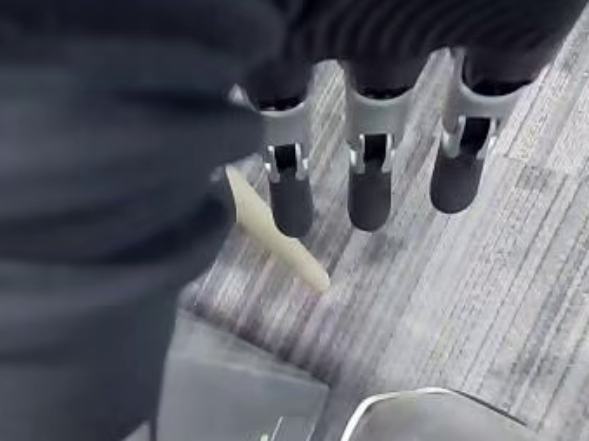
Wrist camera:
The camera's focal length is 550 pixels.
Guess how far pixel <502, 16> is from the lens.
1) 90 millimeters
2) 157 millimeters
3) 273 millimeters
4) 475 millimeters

1

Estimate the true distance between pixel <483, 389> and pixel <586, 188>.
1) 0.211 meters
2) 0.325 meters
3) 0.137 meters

1

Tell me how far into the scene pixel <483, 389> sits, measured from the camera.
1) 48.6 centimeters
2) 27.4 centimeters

1

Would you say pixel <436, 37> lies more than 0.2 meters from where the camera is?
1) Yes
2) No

2

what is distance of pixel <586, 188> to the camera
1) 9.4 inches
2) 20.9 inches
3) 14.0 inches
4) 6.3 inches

2

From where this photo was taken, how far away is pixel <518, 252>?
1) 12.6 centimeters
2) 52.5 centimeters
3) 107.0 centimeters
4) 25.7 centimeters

2

